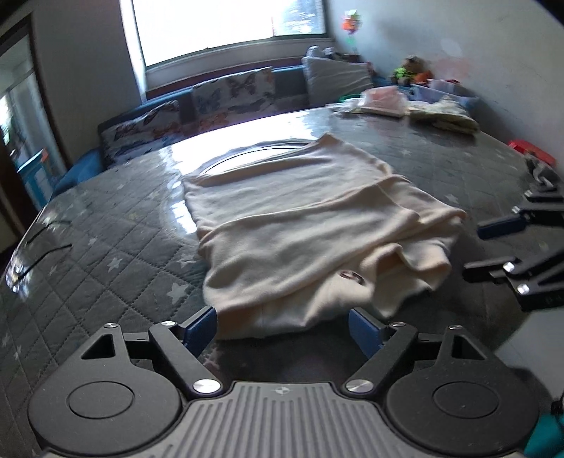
farther from camera (the point at <238, 168> vs the point at <303, 389>): the point at <238, 168>
depth reading for the point at <220, 96>: 1615 mm
lens-to-point at <263, 111> distance: 1742 mm
range to the point at <116, 141>: 1466 mm
the point at <178, 228> distance from viewpoint: 317 mm
the point at <370, 235> depth (from camera): 238 mm
the point at <220, 96>–the point at <263, 111> distance: 340 mm
